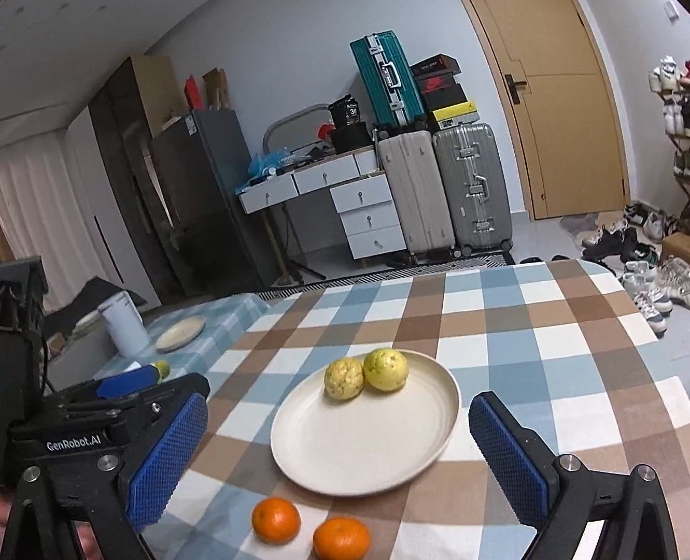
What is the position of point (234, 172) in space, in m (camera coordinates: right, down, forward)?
(-0.894, -0.890, 2.391)

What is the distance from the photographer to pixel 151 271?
2.99 metres

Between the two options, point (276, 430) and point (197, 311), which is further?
point (197, 311)

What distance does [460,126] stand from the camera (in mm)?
1683

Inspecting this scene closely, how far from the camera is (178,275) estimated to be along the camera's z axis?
9.281 ft

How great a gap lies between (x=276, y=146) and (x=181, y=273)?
1.49 metres

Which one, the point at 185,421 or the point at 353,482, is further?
the point at 353,482

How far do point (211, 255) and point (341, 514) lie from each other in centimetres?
266.3

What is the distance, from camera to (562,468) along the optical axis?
58mm

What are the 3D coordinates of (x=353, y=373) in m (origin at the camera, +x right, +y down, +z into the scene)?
(0.010, 0.104, 0.346)

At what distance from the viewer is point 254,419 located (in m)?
0.38

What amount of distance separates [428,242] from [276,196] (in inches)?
44.38

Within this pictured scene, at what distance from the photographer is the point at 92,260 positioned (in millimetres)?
2934

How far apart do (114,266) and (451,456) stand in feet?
13.00

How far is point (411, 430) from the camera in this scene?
0.29 meters

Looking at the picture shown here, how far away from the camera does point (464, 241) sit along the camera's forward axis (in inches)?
76.79

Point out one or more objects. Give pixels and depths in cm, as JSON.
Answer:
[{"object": "cream plate", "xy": [355, 451], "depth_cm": 28.3}]

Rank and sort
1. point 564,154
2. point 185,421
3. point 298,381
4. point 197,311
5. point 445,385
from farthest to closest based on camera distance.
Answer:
point 564,154
point 197,311
point 298,381
point 445,385
point 185,421
